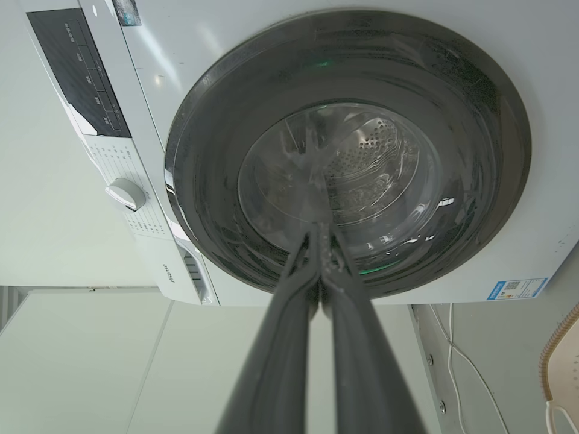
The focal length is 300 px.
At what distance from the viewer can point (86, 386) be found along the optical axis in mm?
1361

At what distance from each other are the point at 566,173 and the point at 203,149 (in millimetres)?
540

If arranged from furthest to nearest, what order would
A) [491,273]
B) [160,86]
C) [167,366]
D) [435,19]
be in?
[167,366] > [491,273] > [160,86] > [435,19]

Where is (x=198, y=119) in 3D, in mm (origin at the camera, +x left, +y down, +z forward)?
(112, -120, 376)

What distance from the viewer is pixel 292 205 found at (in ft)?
1.688

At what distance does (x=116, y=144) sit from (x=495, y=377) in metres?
1.082

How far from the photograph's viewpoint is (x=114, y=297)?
1.703 metres

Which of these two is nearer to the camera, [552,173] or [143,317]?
[552,173]

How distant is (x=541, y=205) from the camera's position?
451 mm

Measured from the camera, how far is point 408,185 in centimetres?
45.8

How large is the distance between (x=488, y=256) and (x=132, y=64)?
64.8 centimetres

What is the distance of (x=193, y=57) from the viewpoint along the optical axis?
358 millimetres

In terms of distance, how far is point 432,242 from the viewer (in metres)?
0.475

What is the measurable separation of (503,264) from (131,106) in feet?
2.269

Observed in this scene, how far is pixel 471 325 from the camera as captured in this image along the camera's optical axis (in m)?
0.917

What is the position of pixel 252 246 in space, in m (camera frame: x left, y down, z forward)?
(0.063, 0.051, 0.515)

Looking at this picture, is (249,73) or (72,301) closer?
(249,73)

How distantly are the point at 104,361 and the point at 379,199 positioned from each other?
1.558m

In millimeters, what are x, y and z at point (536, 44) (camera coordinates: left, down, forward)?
(-286, -202, 311)

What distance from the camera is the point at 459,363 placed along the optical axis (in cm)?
100.0

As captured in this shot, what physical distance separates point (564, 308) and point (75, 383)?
71.36 inches

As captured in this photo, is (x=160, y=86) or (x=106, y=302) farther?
(x=106, y=302)

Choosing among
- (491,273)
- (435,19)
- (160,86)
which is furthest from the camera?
(491,273)
